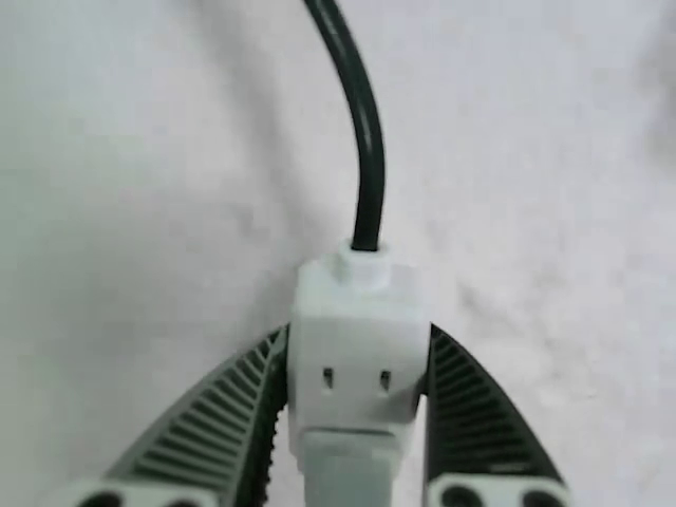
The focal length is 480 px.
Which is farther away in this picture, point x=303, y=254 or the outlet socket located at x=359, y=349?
Point x=303, y=254.
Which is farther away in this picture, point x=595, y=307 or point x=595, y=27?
Point x=595, y=307.
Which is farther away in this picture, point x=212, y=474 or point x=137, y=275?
Point x=137, y=275.
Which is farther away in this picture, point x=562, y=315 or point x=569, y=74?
Point x=562, y=315.
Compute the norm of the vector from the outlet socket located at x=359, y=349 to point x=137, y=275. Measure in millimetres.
68 millimeters.
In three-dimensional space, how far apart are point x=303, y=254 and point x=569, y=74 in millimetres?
76 millimeters.
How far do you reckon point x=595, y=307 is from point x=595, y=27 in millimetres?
72 millimeters.
